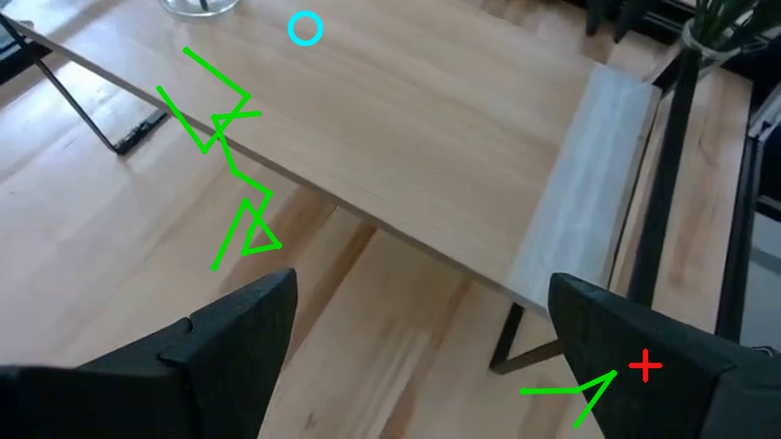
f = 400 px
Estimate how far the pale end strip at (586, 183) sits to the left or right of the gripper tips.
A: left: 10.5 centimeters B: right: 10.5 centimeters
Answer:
B
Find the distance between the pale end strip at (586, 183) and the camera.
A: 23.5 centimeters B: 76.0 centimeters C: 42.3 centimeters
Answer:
A
